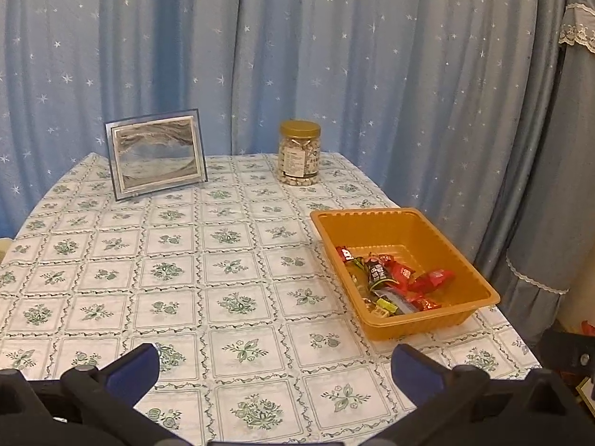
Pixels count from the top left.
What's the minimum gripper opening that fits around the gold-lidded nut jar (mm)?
97 millimetres
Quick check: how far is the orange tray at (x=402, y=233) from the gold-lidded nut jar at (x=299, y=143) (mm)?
321 millimetres
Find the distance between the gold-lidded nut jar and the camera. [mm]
783 millimetres
